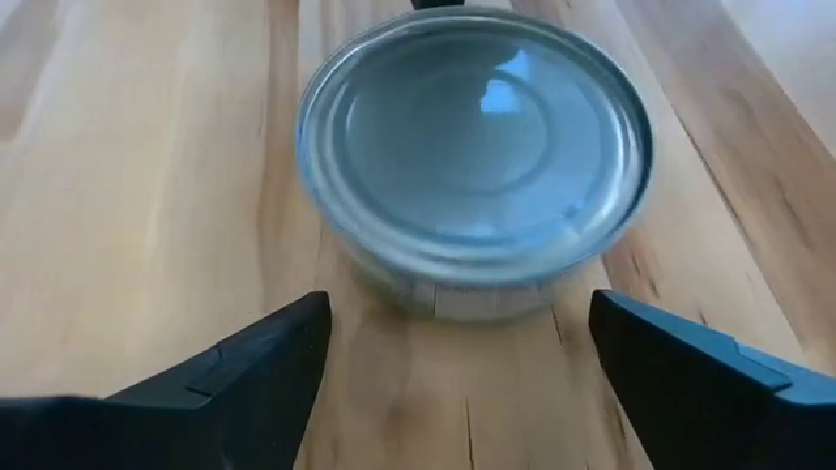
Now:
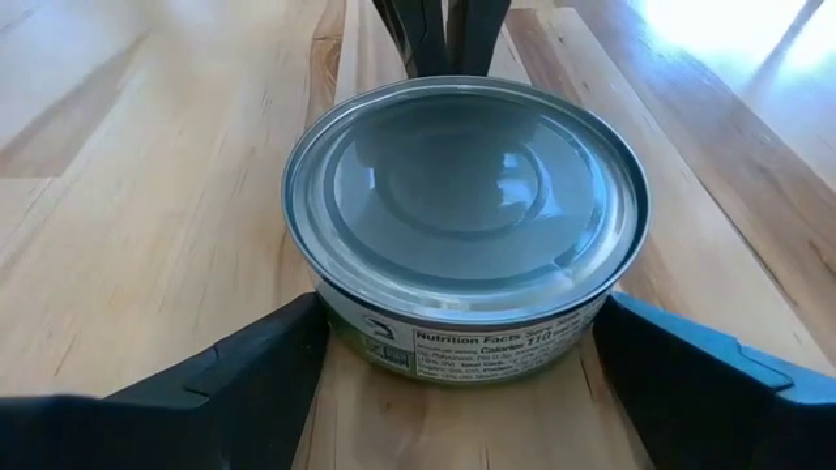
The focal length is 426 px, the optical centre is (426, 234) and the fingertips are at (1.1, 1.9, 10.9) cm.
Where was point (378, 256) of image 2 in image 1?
[390, 213]
